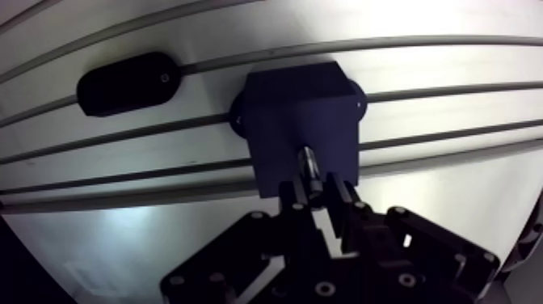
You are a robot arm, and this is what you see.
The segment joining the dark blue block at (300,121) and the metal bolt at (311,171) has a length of 3 centimetres.
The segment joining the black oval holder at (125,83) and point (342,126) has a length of 17 centimetres.
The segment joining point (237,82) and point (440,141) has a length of 21 centimetres.
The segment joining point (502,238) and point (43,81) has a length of 63 centimetres.
